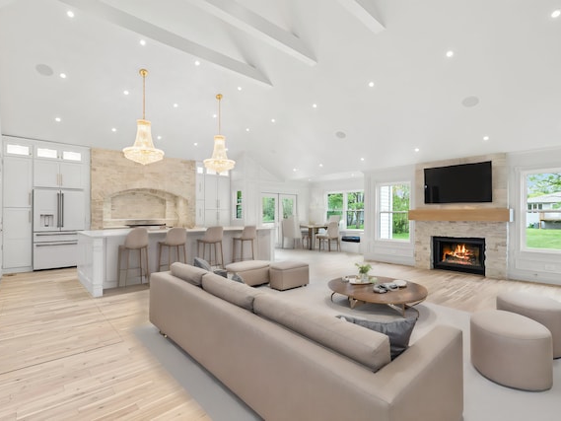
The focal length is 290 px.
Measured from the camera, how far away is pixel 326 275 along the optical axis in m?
6.10

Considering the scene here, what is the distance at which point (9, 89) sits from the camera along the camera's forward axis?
544 cm

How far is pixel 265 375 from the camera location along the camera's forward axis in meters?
1.67

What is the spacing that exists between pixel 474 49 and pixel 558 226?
382cm

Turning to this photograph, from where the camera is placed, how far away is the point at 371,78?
4.97 meters

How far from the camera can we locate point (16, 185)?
614 cm

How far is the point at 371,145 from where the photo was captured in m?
6.72

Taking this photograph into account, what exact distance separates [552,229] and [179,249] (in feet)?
23.5

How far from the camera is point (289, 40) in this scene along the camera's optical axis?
4404mm

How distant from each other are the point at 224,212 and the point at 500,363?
826cm

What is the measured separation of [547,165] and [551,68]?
2310mm

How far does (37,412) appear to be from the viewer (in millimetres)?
1915

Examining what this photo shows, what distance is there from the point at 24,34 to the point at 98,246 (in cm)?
353

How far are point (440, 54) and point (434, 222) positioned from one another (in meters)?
3.84

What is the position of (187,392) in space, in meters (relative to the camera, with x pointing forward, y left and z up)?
(2.13, 0.67, -1.32)

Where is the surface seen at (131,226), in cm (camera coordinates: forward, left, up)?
(819, 417, -44)

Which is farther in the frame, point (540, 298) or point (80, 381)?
point (540, 298)

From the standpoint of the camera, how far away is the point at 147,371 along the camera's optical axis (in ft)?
7.93

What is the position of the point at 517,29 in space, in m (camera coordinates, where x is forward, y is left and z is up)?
(3.59, -2.85, 2.19)

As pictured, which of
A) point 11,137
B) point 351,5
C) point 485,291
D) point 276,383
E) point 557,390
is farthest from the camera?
point 11,137

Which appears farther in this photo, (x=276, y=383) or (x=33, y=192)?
(x=33, y=192)

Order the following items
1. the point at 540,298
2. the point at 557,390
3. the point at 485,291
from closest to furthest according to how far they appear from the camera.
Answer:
the point at 557,390
the point at 540,298
the point at 485,291

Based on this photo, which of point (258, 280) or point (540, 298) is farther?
point (258, 280)
